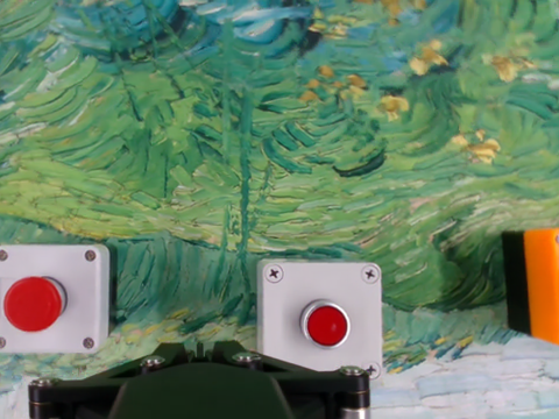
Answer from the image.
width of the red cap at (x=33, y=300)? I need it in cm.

3.5 centimeters.

